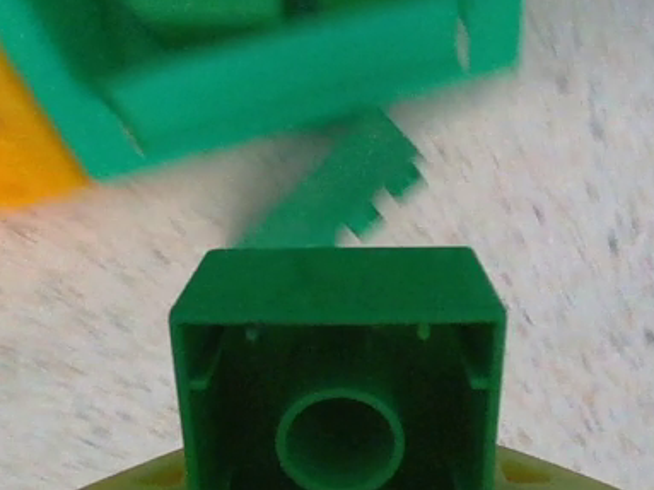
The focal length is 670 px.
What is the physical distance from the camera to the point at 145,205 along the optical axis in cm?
21.4

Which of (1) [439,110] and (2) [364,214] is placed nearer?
(2) [364,214]

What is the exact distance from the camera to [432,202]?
0.210 meters

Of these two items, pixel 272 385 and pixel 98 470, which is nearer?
pixel 272 385

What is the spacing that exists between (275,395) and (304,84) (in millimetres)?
117

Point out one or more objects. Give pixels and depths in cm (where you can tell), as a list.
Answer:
- green brick [335, 403]
- green bin [286, 77]: 17.1 cm

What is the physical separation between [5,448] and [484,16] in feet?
0.645

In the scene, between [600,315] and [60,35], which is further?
[600,315]

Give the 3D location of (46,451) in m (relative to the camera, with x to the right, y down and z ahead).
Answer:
(-0.091, 0.067, 0.218)

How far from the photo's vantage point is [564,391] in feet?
0.688

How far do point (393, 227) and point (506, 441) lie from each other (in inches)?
3.01

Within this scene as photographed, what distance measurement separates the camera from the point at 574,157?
0.208 m

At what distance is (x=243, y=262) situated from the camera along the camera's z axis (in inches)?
2.91

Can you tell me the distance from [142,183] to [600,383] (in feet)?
0.519

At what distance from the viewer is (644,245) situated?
0.681 feet

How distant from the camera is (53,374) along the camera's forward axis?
0.712ft

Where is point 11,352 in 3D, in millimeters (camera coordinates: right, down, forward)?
(-102, 35, 218)

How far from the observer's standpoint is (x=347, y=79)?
174 millimetres
